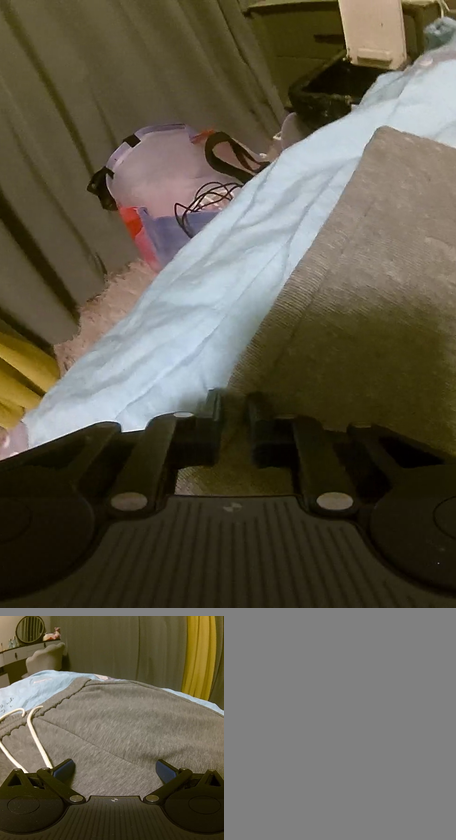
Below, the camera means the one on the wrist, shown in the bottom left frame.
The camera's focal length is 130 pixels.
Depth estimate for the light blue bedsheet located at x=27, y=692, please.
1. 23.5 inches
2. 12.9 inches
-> 2. 12.9 inches
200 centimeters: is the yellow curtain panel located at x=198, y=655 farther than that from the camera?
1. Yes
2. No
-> 2. No
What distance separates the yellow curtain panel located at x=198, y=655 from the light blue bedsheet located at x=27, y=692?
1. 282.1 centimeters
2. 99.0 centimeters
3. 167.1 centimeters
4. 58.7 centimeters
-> 2. 99.0 centimeters
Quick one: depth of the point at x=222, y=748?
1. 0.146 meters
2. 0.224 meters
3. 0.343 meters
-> 1. 0.146 meters
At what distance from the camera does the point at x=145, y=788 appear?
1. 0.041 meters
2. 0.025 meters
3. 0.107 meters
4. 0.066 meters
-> 3. 0.107 meters
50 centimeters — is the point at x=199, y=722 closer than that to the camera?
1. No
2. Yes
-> 2. Yes
